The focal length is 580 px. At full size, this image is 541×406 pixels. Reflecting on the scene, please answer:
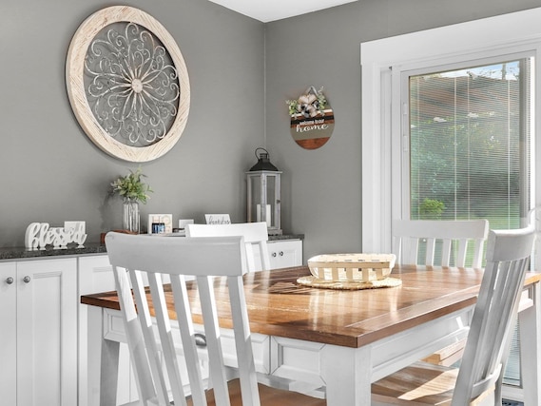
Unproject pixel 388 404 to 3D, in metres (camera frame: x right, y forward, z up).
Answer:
(0.34, 1.68, -0.58)

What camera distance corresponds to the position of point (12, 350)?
7.49 feet

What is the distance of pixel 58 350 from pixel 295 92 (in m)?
2.46

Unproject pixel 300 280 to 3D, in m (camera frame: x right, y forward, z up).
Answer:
(0.11, 2.01, -0.27)

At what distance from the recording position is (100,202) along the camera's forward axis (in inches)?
122

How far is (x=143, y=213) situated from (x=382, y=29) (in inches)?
75.6

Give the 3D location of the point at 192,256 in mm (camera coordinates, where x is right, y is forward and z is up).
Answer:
(-153, 1134, -105)

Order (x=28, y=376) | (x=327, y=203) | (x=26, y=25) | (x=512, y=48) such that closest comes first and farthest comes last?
(x=28, y=376) < (x=26, y=25) < (x=512, y=48) < (x=327, y=203)

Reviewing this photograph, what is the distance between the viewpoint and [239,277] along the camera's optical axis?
3.61 feet

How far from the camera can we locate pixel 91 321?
1.65m

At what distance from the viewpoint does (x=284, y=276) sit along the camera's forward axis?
2.22 meters

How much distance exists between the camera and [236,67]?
4.06m

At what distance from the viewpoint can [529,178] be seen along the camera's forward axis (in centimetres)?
324

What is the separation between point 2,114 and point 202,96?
1392 millimetres

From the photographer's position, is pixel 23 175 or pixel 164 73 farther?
pixel 164 73

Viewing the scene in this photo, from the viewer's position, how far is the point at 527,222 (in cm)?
323

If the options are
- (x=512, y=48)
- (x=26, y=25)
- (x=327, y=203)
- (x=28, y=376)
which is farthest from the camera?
(x=327, y=203)

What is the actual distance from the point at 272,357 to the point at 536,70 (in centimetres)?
262

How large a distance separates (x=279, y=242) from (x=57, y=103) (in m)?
1.63

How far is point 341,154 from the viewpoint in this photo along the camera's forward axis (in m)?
3.93

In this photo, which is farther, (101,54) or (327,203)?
(327,203)

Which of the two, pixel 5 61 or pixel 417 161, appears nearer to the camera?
pixel 5 61

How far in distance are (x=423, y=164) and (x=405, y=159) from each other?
0.40ft
